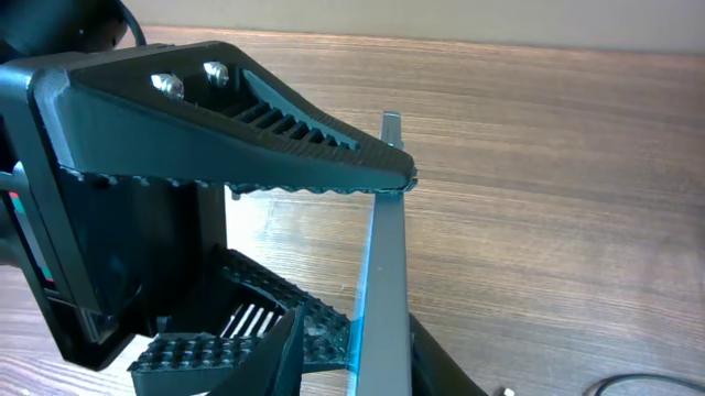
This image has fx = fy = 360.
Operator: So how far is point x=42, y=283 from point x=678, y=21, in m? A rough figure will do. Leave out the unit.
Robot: 0.68
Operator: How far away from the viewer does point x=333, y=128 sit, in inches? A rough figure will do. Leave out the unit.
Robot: 4
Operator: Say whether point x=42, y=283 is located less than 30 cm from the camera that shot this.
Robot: Yes.
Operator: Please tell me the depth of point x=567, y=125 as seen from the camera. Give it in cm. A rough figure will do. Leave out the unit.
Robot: 47
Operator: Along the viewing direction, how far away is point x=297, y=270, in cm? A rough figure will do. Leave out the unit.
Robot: 42
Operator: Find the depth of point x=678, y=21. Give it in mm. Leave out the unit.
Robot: 460
